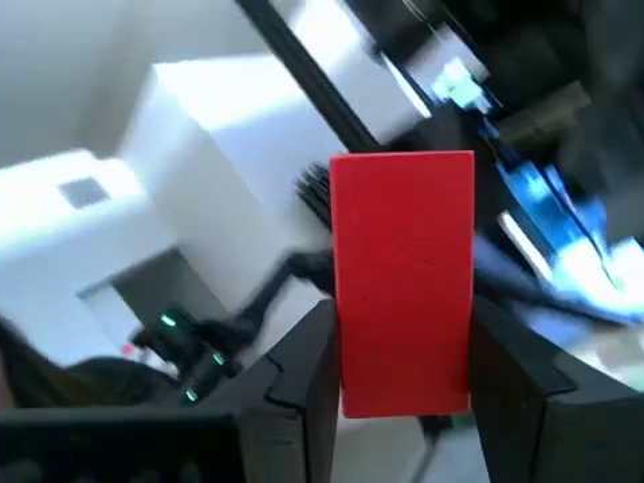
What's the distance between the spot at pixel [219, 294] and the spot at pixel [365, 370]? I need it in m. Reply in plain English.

I'd say 3.82 m.

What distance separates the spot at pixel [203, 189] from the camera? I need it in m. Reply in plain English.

Close to 3.54 m.

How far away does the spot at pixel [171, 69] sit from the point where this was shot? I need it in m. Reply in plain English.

Around 3.41 m.

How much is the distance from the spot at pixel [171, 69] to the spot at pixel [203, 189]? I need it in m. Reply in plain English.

Best guess: 0.94 m.

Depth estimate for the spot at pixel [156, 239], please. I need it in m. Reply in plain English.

It's roughly 3.86 m from the lens.

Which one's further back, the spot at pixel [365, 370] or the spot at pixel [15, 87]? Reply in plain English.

That's the spot at pixel [15, 87].

